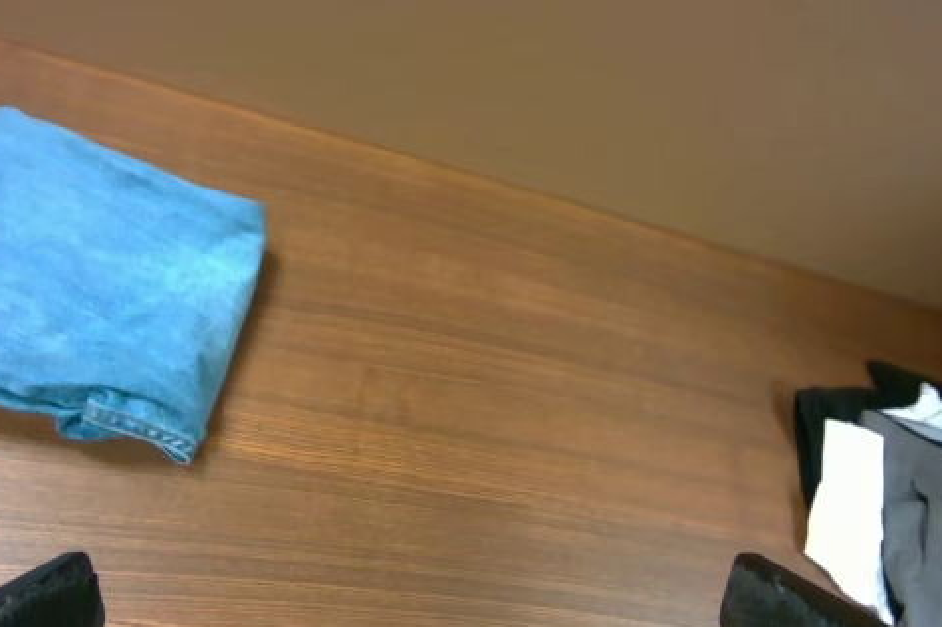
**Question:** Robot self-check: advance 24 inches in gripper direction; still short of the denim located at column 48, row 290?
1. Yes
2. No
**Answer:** 2

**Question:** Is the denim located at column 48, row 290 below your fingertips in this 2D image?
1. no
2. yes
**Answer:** 1

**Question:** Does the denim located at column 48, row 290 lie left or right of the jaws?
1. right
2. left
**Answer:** 2

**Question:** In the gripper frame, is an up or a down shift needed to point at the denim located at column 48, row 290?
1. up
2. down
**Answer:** 2

